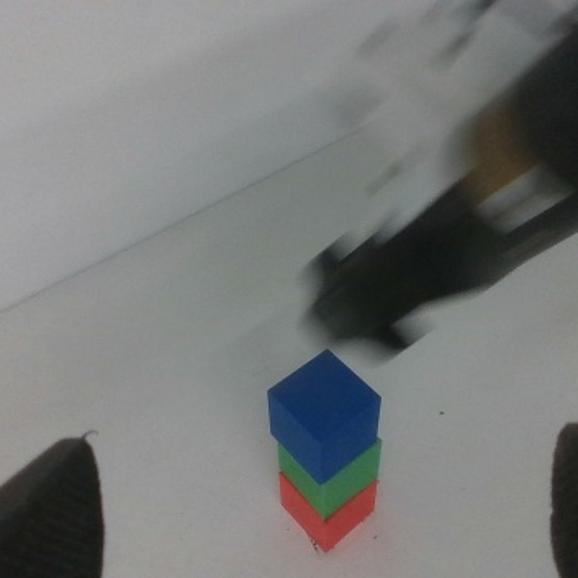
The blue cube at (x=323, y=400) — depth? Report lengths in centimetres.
44.5 centimetres, roughly.

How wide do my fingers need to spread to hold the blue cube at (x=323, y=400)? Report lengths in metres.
About 0.064 metres.

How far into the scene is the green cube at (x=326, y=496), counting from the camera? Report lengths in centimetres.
That's 47.9 centimetres.

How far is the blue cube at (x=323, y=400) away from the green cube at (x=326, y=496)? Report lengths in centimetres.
Approximately 7.5 centimetres.

